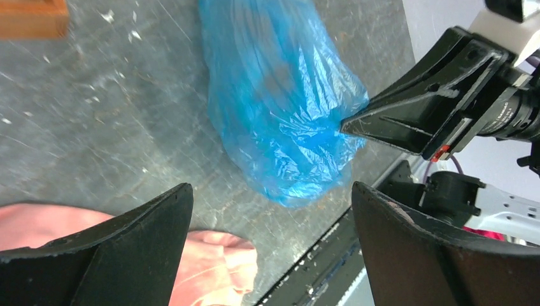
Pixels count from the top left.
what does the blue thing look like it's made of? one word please plastic
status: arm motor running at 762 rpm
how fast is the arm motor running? 762 rpm
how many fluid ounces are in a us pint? 16 fluid ounces
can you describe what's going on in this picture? a black robot gripper on the right is touching or holding a translucent blue bag over a dark, speckled surface. a pink cloth lies at the lower left, and part of an orange-brown object shows at the top left. two black fingers from the camera's own gripper poke in at the bottom.
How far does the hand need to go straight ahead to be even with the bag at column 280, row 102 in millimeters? Along the gripper's pointing direction, the bag at column 280, row 102 lies ahead of the fingertips by 92 millimetres.
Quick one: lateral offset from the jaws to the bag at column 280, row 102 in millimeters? To line the gripper up with the bag at column 280, row 102, it needs to move 8 millimetres right.
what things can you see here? a blue plastic bag, a pink cloth, part of an orange-brown object, a dark speckled surface and some black gripper parts.
